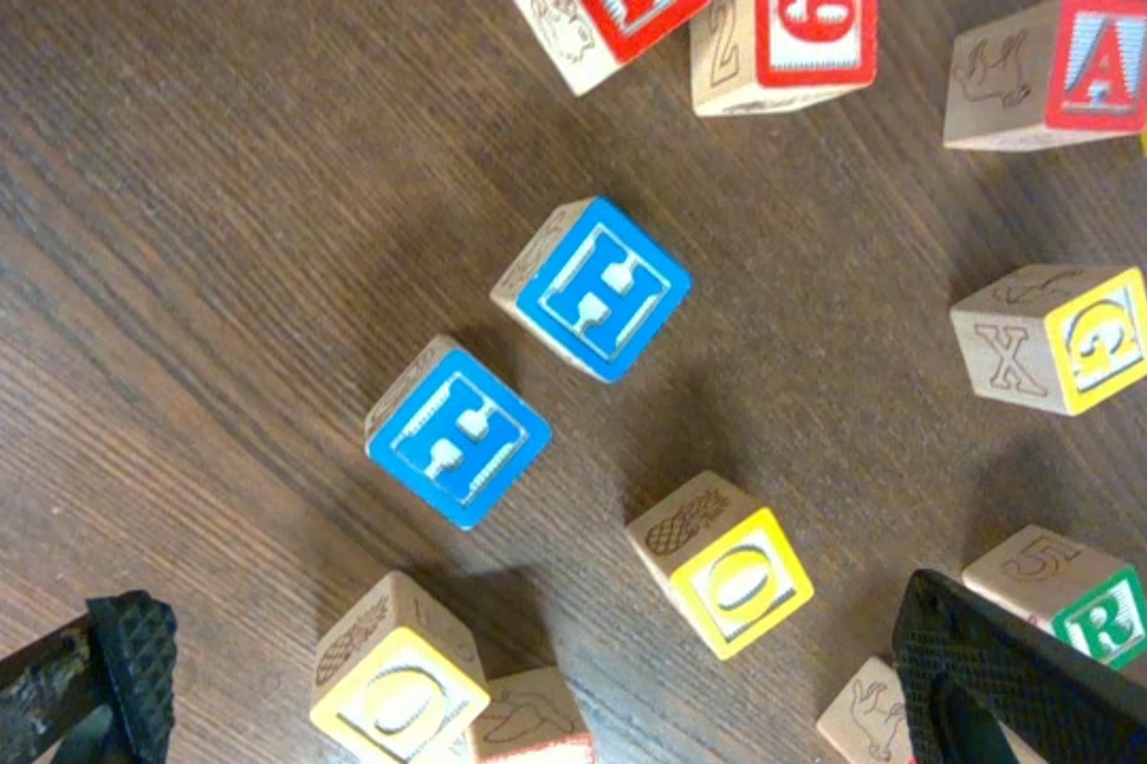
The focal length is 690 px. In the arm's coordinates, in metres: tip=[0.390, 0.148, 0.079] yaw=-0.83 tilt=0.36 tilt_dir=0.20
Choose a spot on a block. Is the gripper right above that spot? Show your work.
Block: at (1056, 340)
Where the gripper would land: (457, 499)
Offset right in the picture: about 0.155 m
Offset up in the picture: about 0.035 m
Picture right, in the arm's axes = (cos(yaw), sin(yaw)) = (cos(-0.83), sin(-0.83)) = (0.675, -0.738)
Picture up, in the arm's axes = (-sin(yaw), cos(yaw)) = (0.738, 0.675)
Move = offset right * picture right + offset up * picture up = 0.155 * (0.675, -0.738) + 0.035 * (0.738, 0.675) = (0.130, -0.091) m
Target = tip + move = (0.390, 0.148) + (0.130, -0.091) = (0.520, 0.057) m
Distance to move = sqrt(0.130^2 + (-0.091)^2) = 0.159 m
Lined up (within 0.02 m)? 0.159 >= 0.02, so no
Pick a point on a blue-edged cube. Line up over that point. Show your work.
Blue-edged cube: at (457, 436)
Where the gripper would land: (457, 499)
Offset right in the picture: about 0.000 m
Offset up in the picture: about 0.015 m
Picture right, in the arm's axes = (cos(yaw), sin(yaw)) = (cos(-0.83), sin(-0.83)) = (0.675, -0.738)
Picture up, in the arm's axes = (-sin(yaw), cos(yaw)) = (0.738, 0.675)
Move = offset right * picture right + offset up * picture up = 0.000 * (0.675, -0.738) + 0.015 * (0.738, 0.675) = (0.011, 0.010) m
Target = tip + move = (0.390, 0.148) + (0.011, 0.010) = (0.401, 0.158) m
Distance to move = sqrt(0.011^2 + 0.010^2) = 0.015 m
Already lined up (within 0.02 m)? 0.015 < 0.02, so yes
